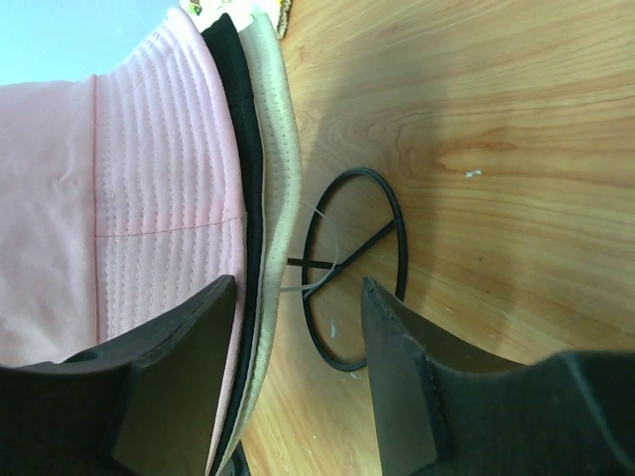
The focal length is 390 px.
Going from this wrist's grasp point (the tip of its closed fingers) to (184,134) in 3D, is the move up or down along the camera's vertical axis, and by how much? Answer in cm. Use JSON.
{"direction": "up", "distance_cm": 6.1}

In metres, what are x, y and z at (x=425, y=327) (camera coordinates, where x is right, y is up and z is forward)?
(0.027, -0.022, 0.093)

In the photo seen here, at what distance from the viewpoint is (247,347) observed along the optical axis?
0.147 metres

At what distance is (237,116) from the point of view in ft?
0.501

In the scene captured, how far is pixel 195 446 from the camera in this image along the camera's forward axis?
3.95 inches

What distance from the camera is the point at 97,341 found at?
149 mm

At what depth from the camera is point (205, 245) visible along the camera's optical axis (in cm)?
14.9

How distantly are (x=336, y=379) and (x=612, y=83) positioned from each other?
22.9cm

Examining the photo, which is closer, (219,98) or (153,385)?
(153,385)

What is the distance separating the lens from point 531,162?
0.154 metres

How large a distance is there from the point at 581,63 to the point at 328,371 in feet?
0.782

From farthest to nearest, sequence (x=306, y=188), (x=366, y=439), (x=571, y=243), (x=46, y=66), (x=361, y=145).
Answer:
1. (x=46, y=66)
2. (x=306, y=188)
3. (x=361, y=145)
4. (x=366, y=439)
5. (x=571, y=243)

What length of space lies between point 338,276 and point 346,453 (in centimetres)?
12.0

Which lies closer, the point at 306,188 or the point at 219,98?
the point at 219,98

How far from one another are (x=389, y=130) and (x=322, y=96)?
0.424ft

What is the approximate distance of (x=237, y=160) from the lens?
14.9 cm

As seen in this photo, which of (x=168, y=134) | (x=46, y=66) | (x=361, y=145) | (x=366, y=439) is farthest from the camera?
(x=46, y=66)

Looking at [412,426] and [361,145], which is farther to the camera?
[361,145]

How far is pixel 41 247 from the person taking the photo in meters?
0.153

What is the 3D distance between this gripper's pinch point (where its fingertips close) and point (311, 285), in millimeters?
179

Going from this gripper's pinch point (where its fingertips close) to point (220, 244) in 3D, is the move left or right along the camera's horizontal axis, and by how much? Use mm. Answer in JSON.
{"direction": "left", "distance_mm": 30}

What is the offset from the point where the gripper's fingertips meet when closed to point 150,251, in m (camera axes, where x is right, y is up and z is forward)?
(-0.059, 0.013, 0.003)

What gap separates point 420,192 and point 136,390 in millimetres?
181

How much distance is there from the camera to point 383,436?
0.349ft

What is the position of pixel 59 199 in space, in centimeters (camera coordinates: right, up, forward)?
(-10.4, 1.4, 15.5)

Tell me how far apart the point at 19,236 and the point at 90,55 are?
24.71 inches

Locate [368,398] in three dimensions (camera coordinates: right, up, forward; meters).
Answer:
(0.033, -0.101, 0.239)
